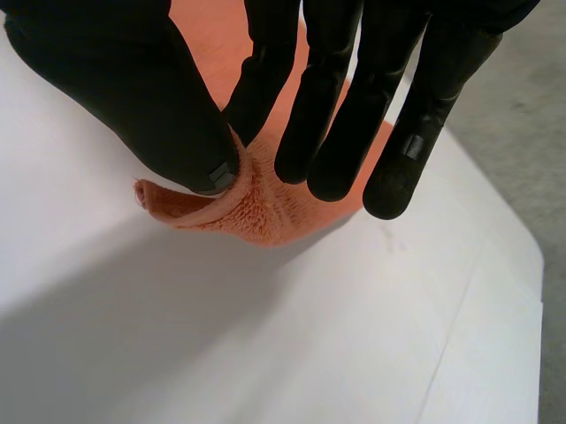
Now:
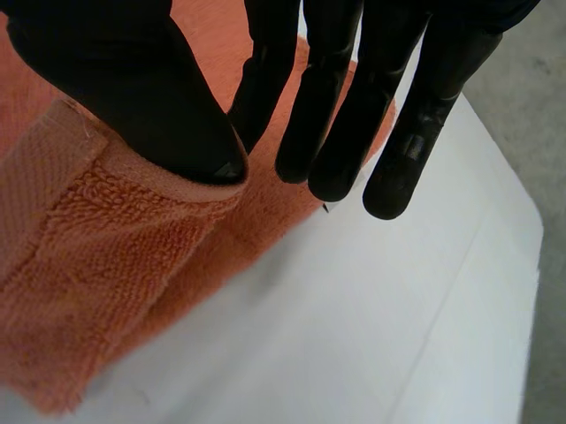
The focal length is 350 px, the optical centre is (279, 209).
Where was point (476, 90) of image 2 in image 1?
[463, 129]
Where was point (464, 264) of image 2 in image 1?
[465, 301]
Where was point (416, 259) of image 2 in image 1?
[416, 298]
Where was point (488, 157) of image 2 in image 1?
[481, 193]
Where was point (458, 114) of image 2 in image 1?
[448, 154]
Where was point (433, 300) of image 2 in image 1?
[437, 339]
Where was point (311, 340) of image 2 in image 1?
[320, 385]
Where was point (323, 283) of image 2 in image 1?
[328, 328]
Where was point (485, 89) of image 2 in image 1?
[471, 129]
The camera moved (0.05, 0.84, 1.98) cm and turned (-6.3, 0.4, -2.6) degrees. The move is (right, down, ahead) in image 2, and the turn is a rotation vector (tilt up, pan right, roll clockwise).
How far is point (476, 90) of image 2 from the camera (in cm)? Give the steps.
Same point in image 1: (463, 129)
Lens distortion: small
With the camera's turn undone = (463, 129) rotated by (6.3, -0.4, 2.6) degrees = (470, 96)
Disparity in x = 470 - 476 = -6 px, too small to triangulate
Depth by eye: about 58.8 cm
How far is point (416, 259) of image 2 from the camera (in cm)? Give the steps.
Same point in image 1: (416, 298)
Lens distortion: small
With the camera's turn undone = (416, 298) rotated by (6.3, -0.4, 2.6) degrees = (407, 264)
Disparity in x = 407 - 416 = -9 px, too small to triangulate
Depth by eye: about 30.7 cm
